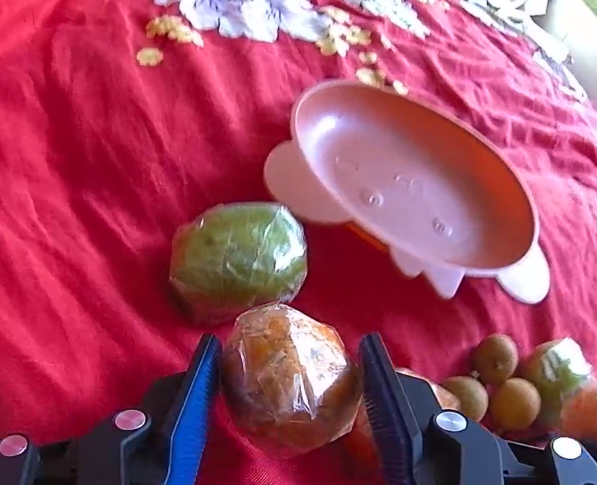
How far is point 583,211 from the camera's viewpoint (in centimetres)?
26.7

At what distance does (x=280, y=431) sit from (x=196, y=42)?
9.18 inches

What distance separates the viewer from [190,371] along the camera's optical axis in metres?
0.10

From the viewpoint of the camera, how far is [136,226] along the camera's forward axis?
0.16m

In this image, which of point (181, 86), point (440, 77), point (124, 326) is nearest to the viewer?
point (124, 326)

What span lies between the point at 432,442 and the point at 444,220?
0.17 meters

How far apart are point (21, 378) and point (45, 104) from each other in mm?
150

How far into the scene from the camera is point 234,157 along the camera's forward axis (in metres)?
0.19

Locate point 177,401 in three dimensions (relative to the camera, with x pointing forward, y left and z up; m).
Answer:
(0.083, 0.027, -0.036)

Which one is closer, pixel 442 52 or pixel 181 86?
pixel 181 86

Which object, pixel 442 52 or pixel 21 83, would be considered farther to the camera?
pixel 442 52

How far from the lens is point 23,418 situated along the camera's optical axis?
9.3 cm

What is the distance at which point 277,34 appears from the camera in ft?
0.90

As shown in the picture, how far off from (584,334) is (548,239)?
6.8cm

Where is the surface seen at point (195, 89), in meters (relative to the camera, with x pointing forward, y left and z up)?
(0.207, 0.057, 0.085)

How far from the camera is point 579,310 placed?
0.21 meters

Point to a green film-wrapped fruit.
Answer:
(238, 263)

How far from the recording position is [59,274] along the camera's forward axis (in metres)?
0.13
